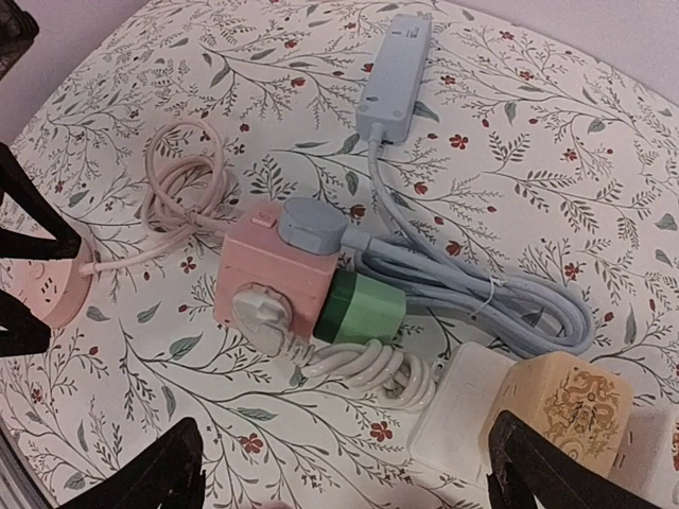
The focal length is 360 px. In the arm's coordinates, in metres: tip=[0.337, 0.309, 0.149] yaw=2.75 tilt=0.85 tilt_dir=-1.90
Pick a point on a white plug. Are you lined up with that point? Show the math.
White plug: at (260, 313)
Spot straight below the gripper: (358, 418)
Error right in the picture: about -0.044 m
Error up in the picture: about 0.054 m
Picture right, in the arm's axes = (cos(yaw), sin(yaw)) = (cos(2.75), sin(2.75)) = (-0.924, 0.382)
Picture up, in the arm's axes = (-sin(yaw), cos(yaw)) = (-0.382, -0.924)
Move = error right * picture right + error up * picture up = -0.044 * (-0.924, 0.382) + 0.054 * (-0.382, -0.924) = (0.020, -0.067) m
Goal = tip + move = (0.337, 0.309) + (0.020, -0.067) = (0.357, 0.242) m
Distance to move = sqrt(0.020^2 + (-0.067)^2) = 0.070 m
Lined up (within 0.02 m)? 0.070 >= 0.02, so no
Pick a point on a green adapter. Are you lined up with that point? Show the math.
Green adapter: at (360, 308)
Spot straight below the gripper: (358, 418)
Error right in the picture: about 0.004 m
Error up in the picture: about 0.061 m
Picture right, in the arm's axes = (cos(yaw), sin(yaw)) = (cos(2.75), sin(2.75)) = (-0.924, 0.382)
Picture up, in the arm's axes = (-sin(yaw), cos(yaw)) = (-0.382, -0.924)
Move = error right * picture right + error up * picture up = 0.004 * (-0.924, 0.382) + 0.061 * (-0.382, -0.924) = (-0.027, -0.055) m
Goal = tip + move = (0.337, 0.309) + (-0.027, -0.055) = (0.310, 0.254) m
Distance to move = sqrt((-0.027)^2 + (-0.055)^2) = 0.061 m
Lined up (within 0.02 m)? 0.061 >= 0.02, so no
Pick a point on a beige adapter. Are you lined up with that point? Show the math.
Beige adapter: at (561, 408)
Spot straight below the gripper: (358, 418)
Error right in the picture: about 0.093 m
Error up in the picture: about -0.002 m
Picture right, in the arm's axes = (cos(yaw), sin(yaw)) = (cos(2.75), sin(2.75)) = (-0.924, 0.382)
Picture up, in the arm's axes = (-sin(yaw), cos(yaw)) = (-0.382, -0.924)
Move = error right * picture right + error up * picture up = 0.093 * (-0.924, 0.382) + (-0.002) * (-0.382, -0.924) = (-0.085, 0.037) m
Goal = tip + move = (0.337, 0.309) + (-0.085, 0.037) = (0.252, 0.346) m
Distance to move = sqrt((-0.085)^2 + 0.037^2) = 0.093 m
Lined up (within 0.02 m)? 0.093 >= 0.02, so no
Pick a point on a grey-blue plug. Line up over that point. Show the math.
Grey-blue plug: at (313, 224)
Spot straight below the gripper: (358, 418)
Error right in the picture: about -0.018 m
Error up in the picture: about 0.099 m
Picture right, in the arm's axes = (cos(yaw), sin(yaw)) = (cos(2.75), sin(2.75)) = (-0.924, 0.382)
Picture up, in the arm's axes = (-sin(yaw), cos(yaw)) = (-0.382, -0.924)
Move = error right * picture right + error up * picture up = -0.018 * (-0.924, 0.382) + 0.099 * (-0.382, -0.924) = (-0.021, -0.098) m
Goal = tip + move = (0.337, 0.309) + (-0.021, -0.098) = (0.316, 0.211) m
Distance to move = sqrt((-0.021)^2 + (-0.098)^2) = 0.100 m
Lined up already (within 0.02 m)? 0.100 >= 0.02, so no
